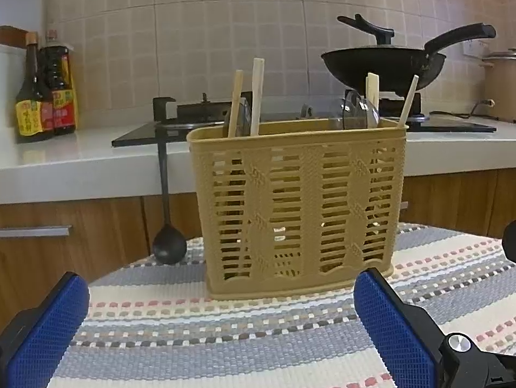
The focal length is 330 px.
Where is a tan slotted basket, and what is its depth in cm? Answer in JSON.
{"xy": [298, 202], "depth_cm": 25.8}
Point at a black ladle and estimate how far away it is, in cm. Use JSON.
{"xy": [169, 244], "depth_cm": 34.9}
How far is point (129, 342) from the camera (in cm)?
23.5
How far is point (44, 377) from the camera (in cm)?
7.0
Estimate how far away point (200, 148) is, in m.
0.247
